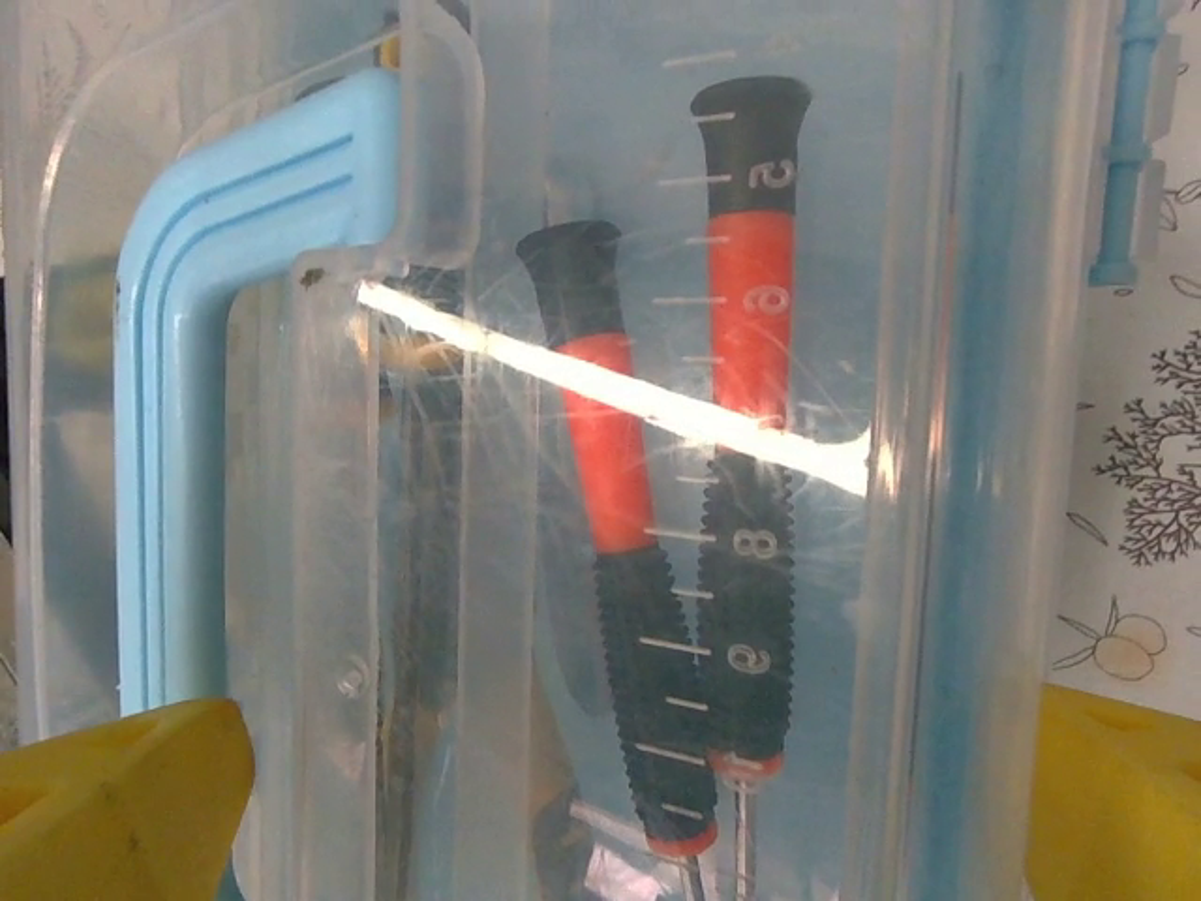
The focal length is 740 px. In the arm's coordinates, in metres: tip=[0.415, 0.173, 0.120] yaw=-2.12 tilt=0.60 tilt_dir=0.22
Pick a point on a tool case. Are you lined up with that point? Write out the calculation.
Tool case: at (545, 398)
Going straight down, the gripper lands at: (682, 669)
Offset right in the image ≈ -0.023 m
Offset up in the image ≈ 0.043 m
Image right, in the arm's axes = (cos(yaw), sin(yaw)) = (cos(-2.12), sin(-2.12)) = (-0.522, -0.853)
Image up, in the arm's axes = (-sin(yaw), cos(yaw)) = (0.853, -0.522)
Move = offset right · image right + offset up · image up = -0.023 · (-0.522, -0.853) + 0.043 · (0.853, -0.522) = (0.049, -0.003) m
Goal = tip + move = (0.415, 0.173) + (0.049, -0.003) = (0.464, 0.170) m
Length of the move = √(0.049² + (-0.003)²) = 0.049 m
Lined up (within 0.02 m)? 0.049 ≥ 0.02, so no
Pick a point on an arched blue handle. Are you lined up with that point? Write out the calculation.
Arched blue handle: at (303, 179)
Going straight down, the gripper lands at: (682, 669)
Offset right in the image ≈ -0.049 m
Offset up in the image ≈ 0.077 m
Image right, in the arm's axes = (cos(yaw), sin(yaw)) = (cos(-2.12), sin(-2.12)) = (-0.522, -0.853)
Image up, in the arm's axes = (-sin(yaw), cos(yaw)) = (0.853, -0.522)
Move = offset right · image right + offset up · image up = -0.049 · (-0.522, -0.853) + 0.077 · (0.853, -0.522) = (0.091, 0.002) m
Goal = tip + move = (0.415, 0.173) + (0.091, 0.002) = (0.506, 0.175) m
Length of the move = √(0.091² + 0.002²) = 0.091 m
Lined up (within 0.02 m)? 0.091 ≥ 0.02, so no
